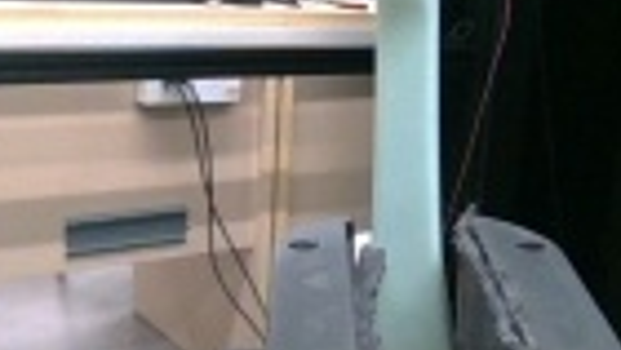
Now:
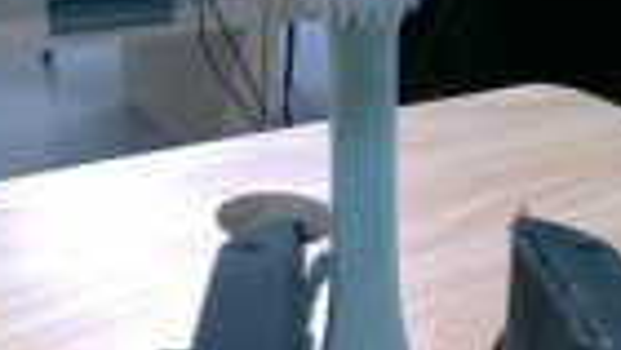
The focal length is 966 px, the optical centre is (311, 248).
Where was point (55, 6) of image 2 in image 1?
[72, 232]
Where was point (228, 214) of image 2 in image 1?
out of view
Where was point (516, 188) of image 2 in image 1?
out of view
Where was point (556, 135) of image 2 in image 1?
out of view
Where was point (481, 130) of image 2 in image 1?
out of view
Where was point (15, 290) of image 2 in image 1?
out of view
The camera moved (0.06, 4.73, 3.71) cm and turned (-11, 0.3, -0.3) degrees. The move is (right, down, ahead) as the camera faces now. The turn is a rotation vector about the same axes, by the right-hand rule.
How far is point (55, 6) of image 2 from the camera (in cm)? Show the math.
Match in image 1: (72, 232)
Lens distortion: small
With the camera's turn undone = (72, 232) rotated by (11, -0.3, 0.3) degrees = (62, 42)
Disparity in y = 42 - 6 = 36 px
Pixels from centre = 42 - 248 = -206 px
Depth = (focal length * move down - pixels from centre * move ahead) / disparity = (966 * 4.73 - (-206) * 3.71) / 36 = (4569.18 - (-764.26)) / 36 = 5333.44 / 36 = 148.2 cm
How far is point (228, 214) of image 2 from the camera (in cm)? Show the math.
Match in image 1: out of view, so can't triangulate
Estimated depth: about 40.2 cm
